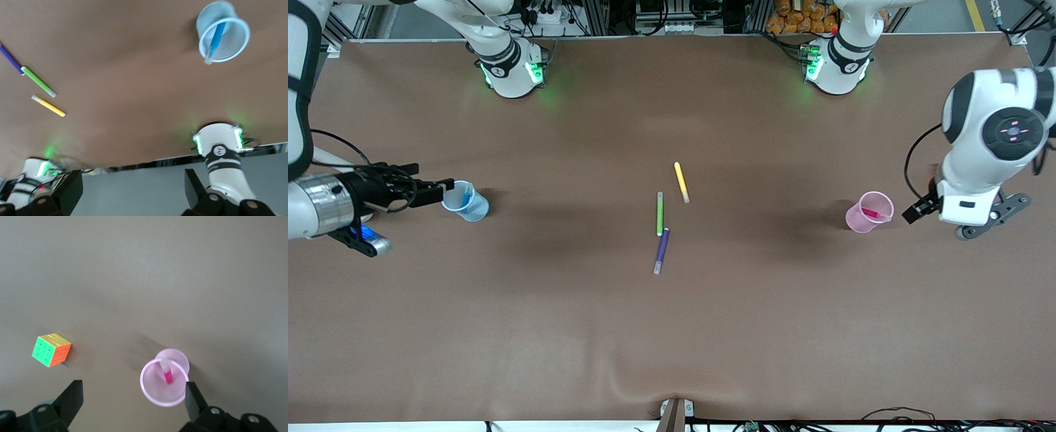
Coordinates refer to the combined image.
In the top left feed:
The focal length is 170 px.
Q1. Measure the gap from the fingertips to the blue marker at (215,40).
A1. approximately 0.321 metres

